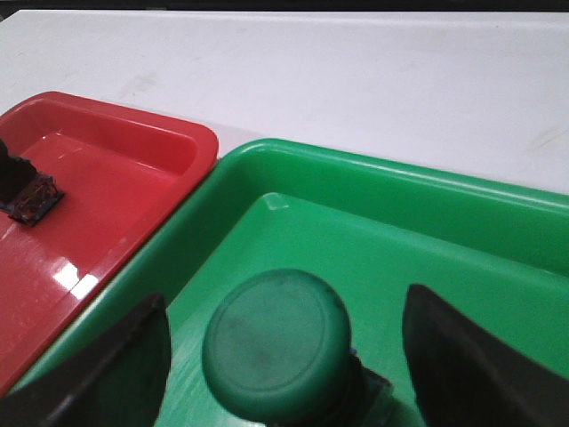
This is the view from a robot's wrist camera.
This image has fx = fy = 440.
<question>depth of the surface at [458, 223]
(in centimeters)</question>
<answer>19.2</answer>
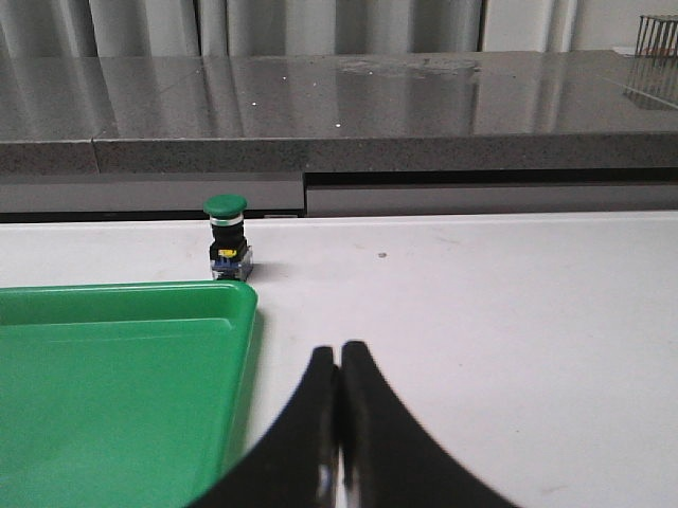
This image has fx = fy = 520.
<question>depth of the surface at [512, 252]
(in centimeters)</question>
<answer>53.2</answer>
